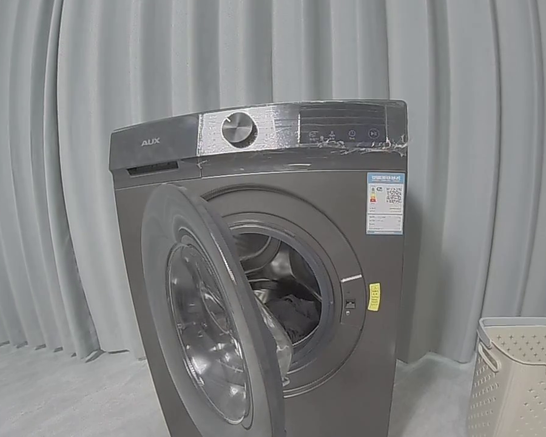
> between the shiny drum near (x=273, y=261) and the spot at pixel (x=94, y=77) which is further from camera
the spot at pixel (x=94, y=77)
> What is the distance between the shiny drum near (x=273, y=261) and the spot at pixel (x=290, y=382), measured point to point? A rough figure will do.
36 cm
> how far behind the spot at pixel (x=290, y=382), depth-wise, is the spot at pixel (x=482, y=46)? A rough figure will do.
32 cm
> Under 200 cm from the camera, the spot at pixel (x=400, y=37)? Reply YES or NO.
YES
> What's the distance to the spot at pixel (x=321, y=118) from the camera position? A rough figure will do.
56 cm
